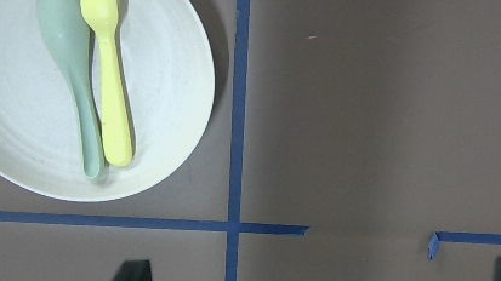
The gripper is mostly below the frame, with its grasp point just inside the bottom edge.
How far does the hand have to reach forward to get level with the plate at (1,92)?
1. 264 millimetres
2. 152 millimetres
1
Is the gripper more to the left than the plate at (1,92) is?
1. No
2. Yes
1
